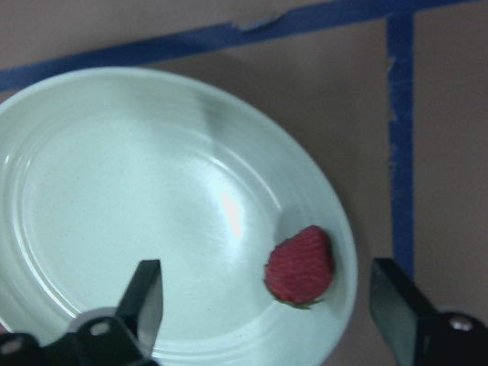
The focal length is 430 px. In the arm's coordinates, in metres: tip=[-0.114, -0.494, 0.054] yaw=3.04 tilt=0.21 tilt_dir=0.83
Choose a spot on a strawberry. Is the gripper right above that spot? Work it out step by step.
Strawberry: at (299, 266)
Spot straight below the gripper: (273, 219)
Error right in the picture: about 0.013 m
Error up in the picture: about -0.016 m
Picture right, in the arm's axes = (cos(yaw), sin(yaw)) = (cos(3.04), sin(3.04)) = (-0.995, 0.101)
Picture up, in the arm's axes = (-sin(yaw), cos(yaw)) = (-0.101, -0.995)
Move = error right * picture right + error up * picture up = 0.013 * (-0.995, 0.101) + (-0.016) * (-0.101, -0.995) = (-0.011, 0.017) m
Goal = tip + move = (-0.114, -0.494) + (-0.011, 0.017) = (-0.125, -0.477) m
Length of the move = sqrt((-0.011)^2 + 0.017^2) = 0.02025 m
Lined up (within 0.02 m)? 0.02025 >= 0.02, so no
